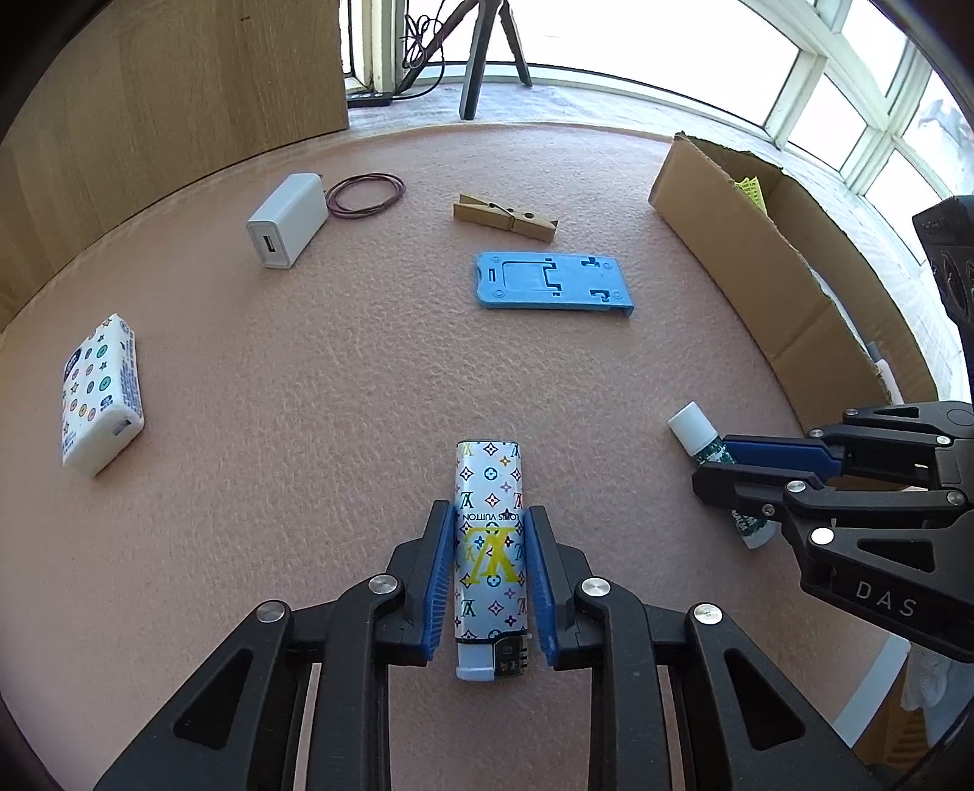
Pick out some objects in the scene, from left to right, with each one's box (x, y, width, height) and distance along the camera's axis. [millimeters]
1. white power adapter: [247, 173, 81, 96], 151 mm
2. wooden clothespin: [453, 194, 105, 49], 189 mm
3. white green tube: [668, 402, 112, 147], 138 mm

